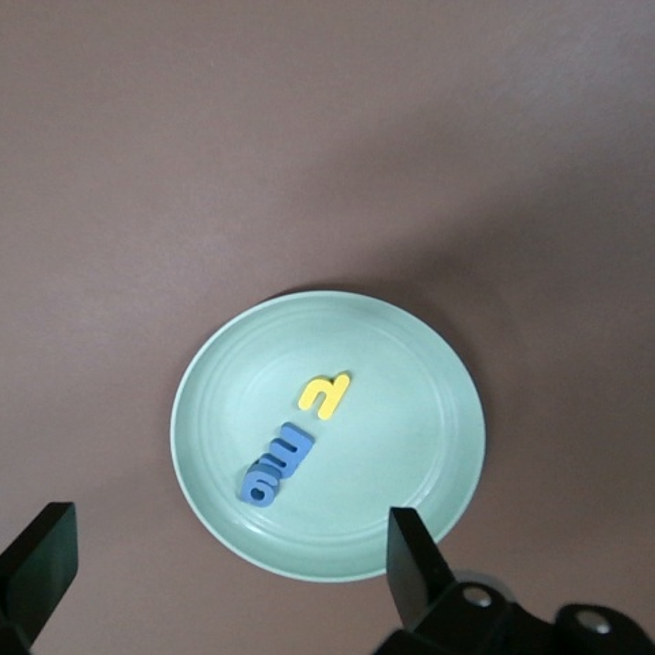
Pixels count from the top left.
Say how far the tool tip is from the green plate at <427, 382>.
Options: 8.8 cm | 20.9 cm | 32.2 cm | 13.6 cm
20.9 cm
Tell me how far the end effector's fingertips are from the yellow letter at <329, 393>.
Options: 18.9 cm | 8.8 cm
18.9 cm
